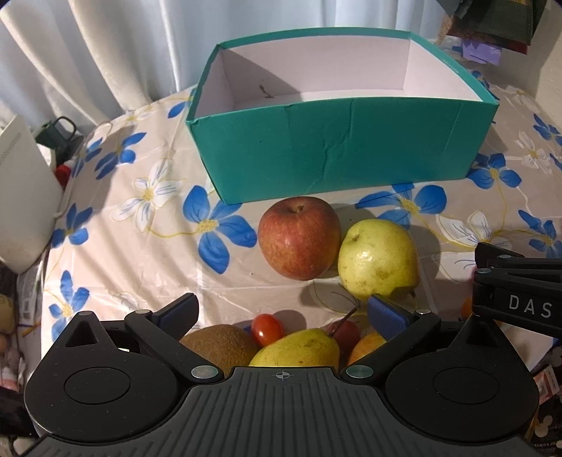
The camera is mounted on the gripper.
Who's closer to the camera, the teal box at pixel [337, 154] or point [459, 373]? point [459, 373]
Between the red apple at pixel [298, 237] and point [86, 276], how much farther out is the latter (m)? roughly 0.070 m
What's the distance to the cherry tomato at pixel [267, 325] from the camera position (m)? roughly 0.184 m
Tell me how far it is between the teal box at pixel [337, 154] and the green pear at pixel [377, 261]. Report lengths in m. roughly 0.102 m
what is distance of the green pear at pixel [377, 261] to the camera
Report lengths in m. roughly 0.165 m
